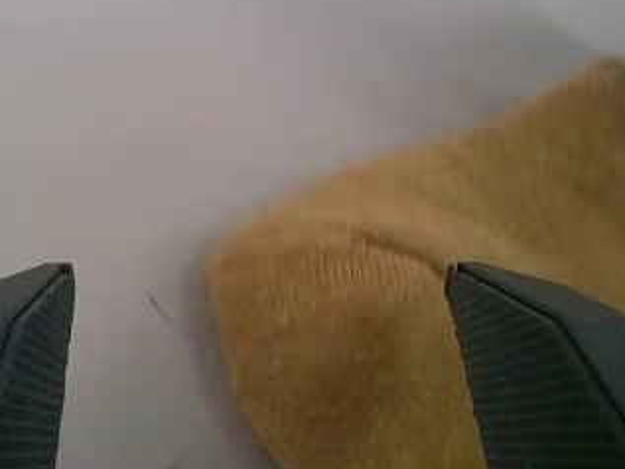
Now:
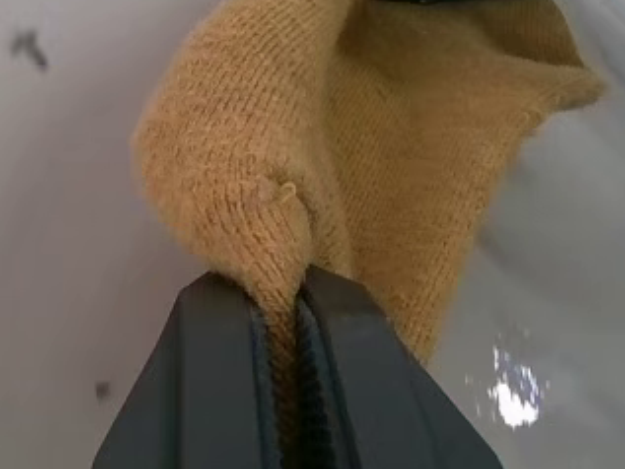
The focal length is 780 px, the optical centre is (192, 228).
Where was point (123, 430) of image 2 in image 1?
on the gripper
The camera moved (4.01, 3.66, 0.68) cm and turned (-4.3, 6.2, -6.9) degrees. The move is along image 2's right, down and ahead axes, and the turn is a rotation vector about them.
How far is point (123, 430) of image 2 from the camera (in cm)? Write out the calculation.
Same point in image 1: it moves with the camera, so can't triangulate
Depth ~ 7.0 cm
